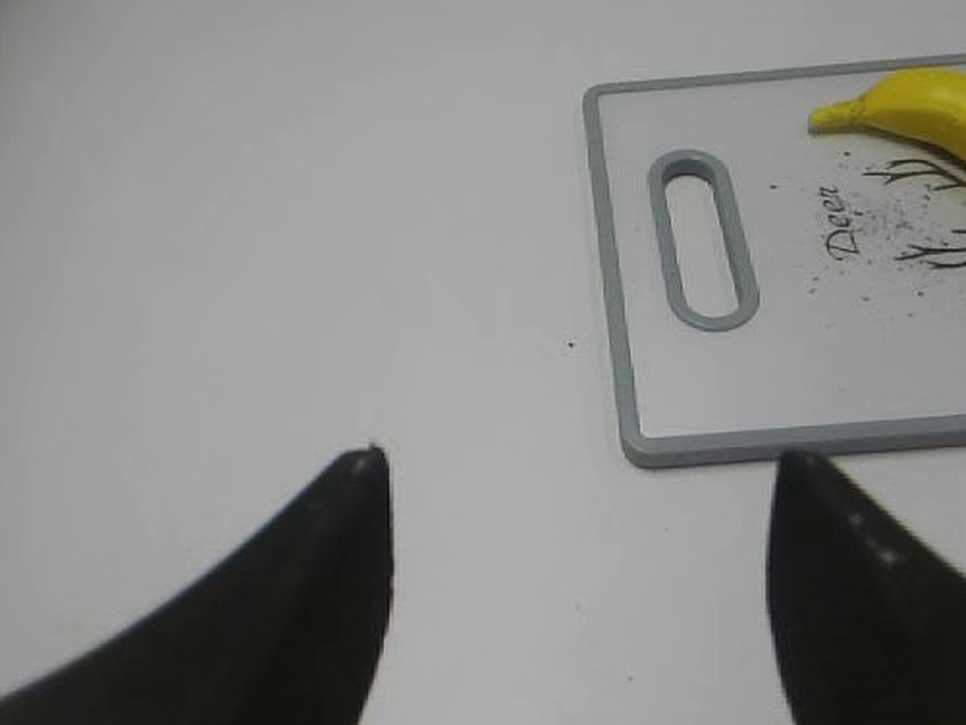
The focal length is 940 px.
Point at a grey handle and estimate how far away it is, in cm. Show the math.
Pixel: (700, 164)
Opposite edges: (659, 251), (744, 229)
Size in pixels = √((744 − 659)² + (251 − 229)²) = 88 px
Real size ≈ 4.1 cm
Distance from the camera = focal length × real size / size in pixels = 940 × 4.1 / 88 = 43.8 cm
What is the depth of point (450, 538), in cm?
36.0
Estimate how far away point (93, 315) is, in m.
0.436
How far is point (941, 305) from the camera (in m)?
0.412
